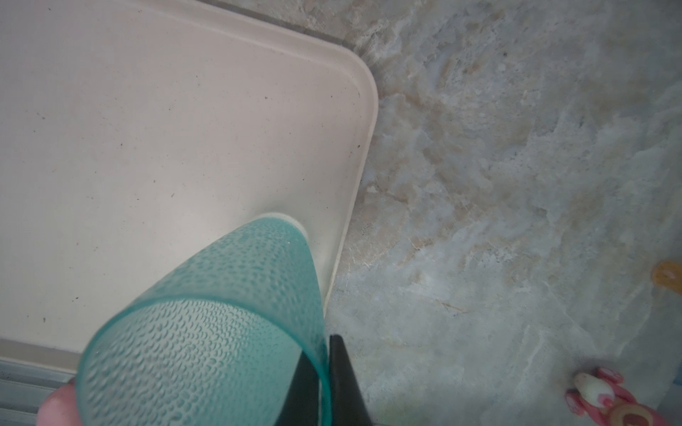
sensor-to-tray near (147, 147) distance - 17.2 cm
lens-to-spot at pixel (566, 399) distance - 22.9 cm
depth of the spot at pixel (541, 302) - 21.0 cm
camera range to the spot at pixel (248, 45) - 16.1 cm
